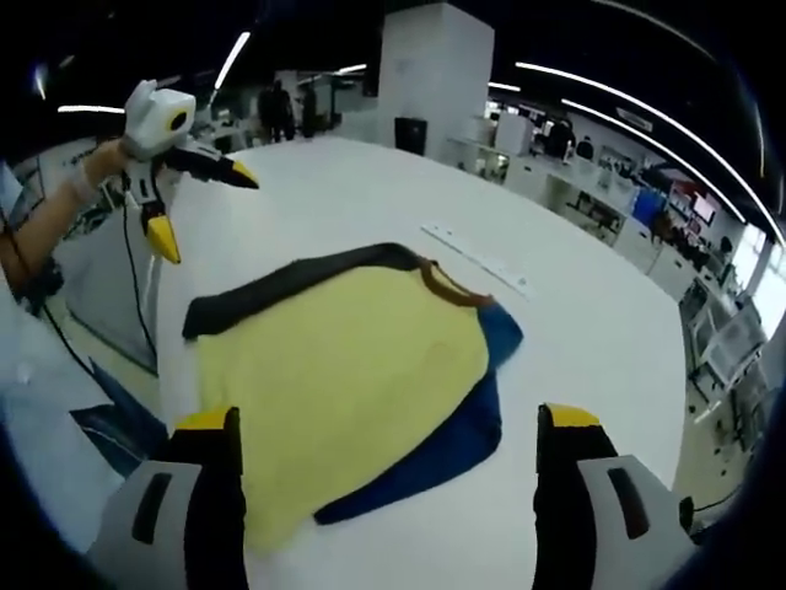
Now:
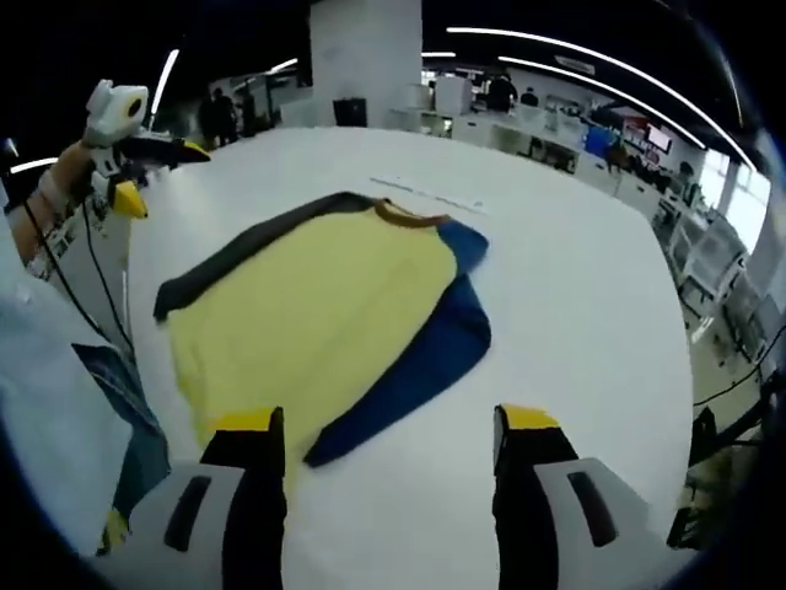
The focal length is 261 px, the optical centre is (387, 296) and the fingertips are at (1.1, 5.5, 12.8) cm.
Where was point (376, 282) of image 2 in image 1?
[409, 362]
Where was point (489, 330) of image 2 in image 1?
[500, 434]
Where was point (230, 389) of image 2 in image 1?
[253, 437]
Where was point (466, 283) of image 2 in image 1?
[492, 381]
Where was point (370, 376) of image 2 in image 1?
[384, 462]
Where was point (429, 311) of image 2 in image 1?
[452, 408]
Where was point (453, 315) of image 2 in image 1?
[473, 415]
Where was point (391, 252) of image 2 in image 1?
[429, 328]
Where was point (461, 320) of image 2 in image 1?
[478, 422]
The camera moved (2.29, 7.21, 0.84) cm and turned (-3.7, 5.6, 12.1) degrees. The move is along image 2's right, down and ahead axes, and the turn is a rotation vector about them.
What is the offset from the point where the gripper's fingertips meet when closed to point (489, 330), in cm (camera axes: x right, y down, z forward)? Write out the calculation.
Match in image 1: (500, 434)
Lens distortion: too large to triangulate
Depth by eye ~ 24.0 cm
Right of the camera ~ 9.9 cm
Down from the camera ~ 3.3 cm
Offset = (right, down, depth) - fingertips = (9.9, 3.3, 24.0) - (1.1, 5.5, 12.8) = (8.8, -2.2, 11.2) cm
If I closed now, would that point be between the fingertips? no
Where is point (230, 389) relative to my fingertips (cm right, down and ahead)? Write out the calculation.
Match in image 1: (253, 437)
Lens distortion: too large to triangulate
Depth by eye ~ 20.0 cm
Right of the camera ~ -14.7 cm
Down from the camera ~ 8.7 cm
Offset = (right, down, depth) - fingertips = (-14.7, 8.7, 20.0) - (1.1, 5.5, 12.8) = (-15.8, 3.2, 7.2) cm
If I closed now, would that point be between the fingertips? no
